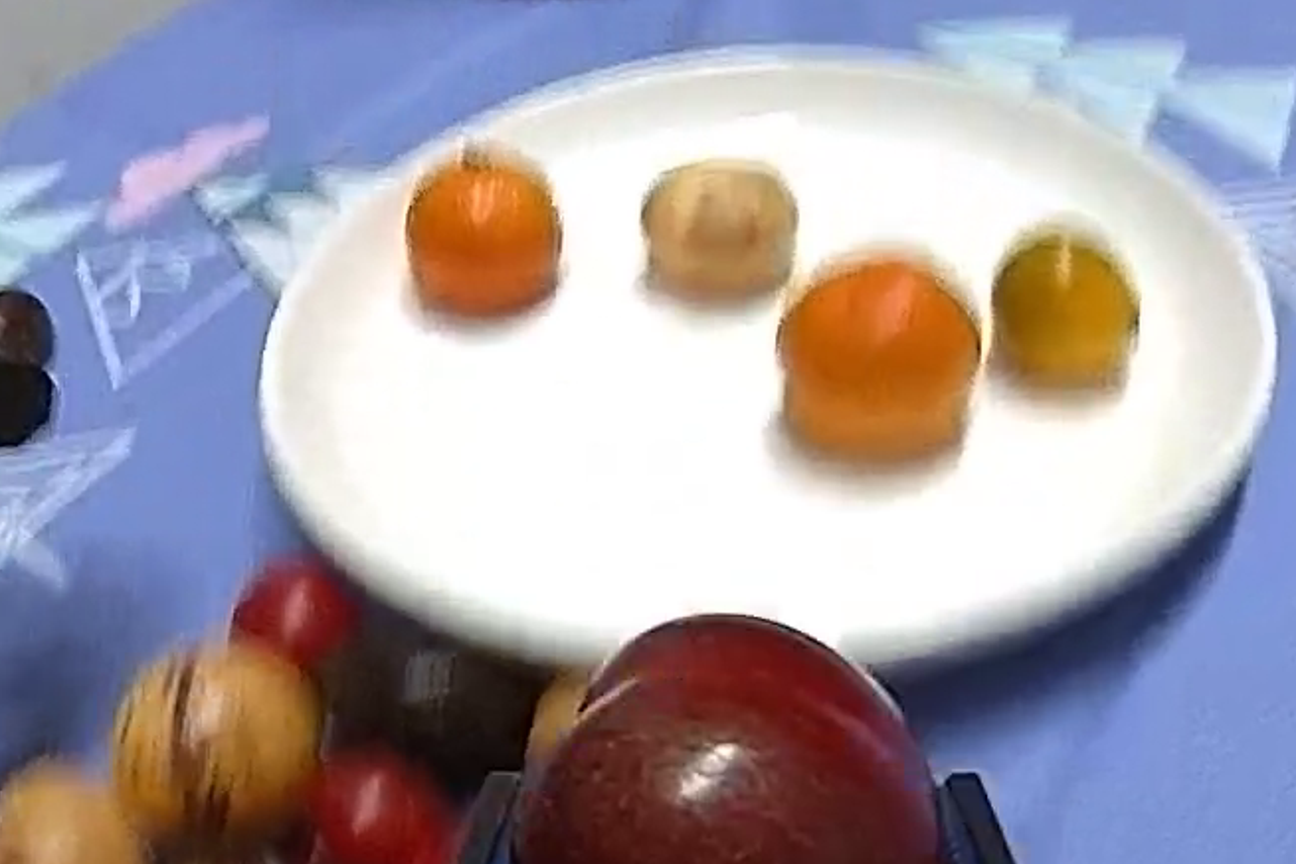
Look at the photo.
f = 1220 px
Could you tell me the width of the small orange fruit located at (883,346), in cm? 4.5 cm
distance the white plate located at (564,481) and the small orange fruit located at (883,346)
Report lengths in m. 0.083 m
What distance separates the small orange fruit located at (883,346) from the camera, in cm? 26.4 cm
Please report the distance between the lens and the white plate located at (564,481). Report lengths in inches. 11.5 in
